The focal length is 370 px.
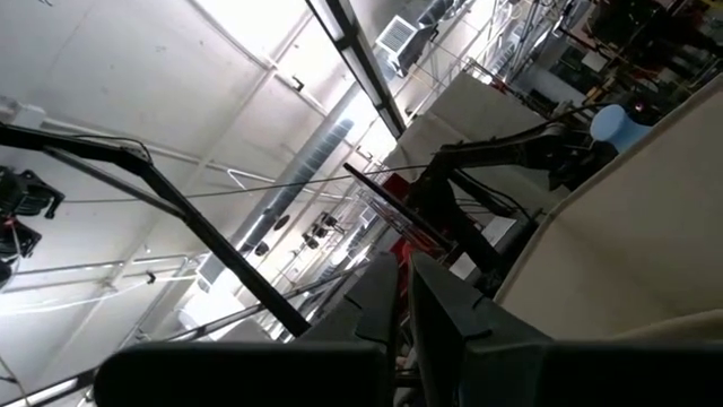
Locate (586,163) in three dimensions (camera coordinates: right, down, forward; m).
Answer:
(0.323, -0.062, 0.533)

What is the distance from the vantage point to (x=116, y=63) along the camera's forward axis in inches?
87.76

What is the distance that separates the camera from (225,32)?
2.655 m

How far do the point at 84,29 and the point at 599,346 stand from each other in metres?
2.693

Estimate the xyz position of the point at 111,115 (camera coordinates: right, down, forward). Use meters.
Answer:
(-1.708, -0.601, 2.415)

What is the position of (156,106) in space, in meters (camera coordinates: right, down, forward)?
(-1.529, -0.719, 2.632)

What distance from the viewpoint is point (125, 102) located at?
2.429 metres

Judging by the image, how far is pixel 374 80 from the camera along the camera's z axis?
3.078m

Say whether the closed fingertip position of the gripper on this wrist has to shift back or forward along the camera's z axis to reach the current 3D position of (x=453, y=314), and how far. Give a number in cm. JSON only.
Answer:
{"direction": "back", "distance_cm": 3.9}

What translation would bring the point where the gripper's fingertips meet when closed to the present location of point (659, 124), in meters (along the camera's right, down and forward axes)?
(0.281, -0.099, 0.250)

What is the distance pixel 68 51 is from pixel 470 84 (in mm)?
2436

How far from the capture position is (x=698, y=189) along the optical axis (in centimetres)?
34.0

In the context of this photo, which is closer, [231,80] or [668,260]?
[668,260]

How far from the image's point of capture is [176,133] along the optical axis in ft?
9.607

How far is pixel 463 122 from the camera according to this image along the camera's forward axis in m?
2.508

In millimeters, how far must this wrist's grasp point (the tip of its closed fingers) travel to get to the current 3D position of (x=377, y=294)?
34

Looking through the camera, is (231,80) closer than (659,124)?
No

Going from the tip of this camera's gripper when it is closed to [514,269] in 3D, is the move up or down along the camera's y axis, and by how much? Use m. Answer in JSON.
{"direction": "down", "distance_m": 0.060}

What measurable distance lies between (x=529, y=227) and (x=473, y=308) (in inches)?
43.86

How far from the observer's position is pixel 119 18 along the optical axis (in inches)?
82.08

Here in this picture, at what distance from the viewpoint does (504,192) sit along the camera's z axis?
2363 mm

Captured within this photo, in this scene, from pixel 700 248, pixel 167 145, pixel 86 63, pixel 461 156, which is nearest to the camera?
pixel 700 248

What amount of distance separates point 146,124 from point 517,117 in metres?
2.653

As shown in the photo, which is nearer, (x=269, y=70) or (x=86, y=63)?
(x=86, y=63)

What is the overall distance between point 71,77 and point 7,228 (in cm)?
102.9

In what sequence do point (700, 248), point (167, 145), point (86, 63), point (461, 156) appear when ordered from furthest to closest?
point (167, 145) > point (86, 63) > point (461, 156) > point (700, 248)

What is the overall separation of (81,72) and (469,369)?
9.098 feet
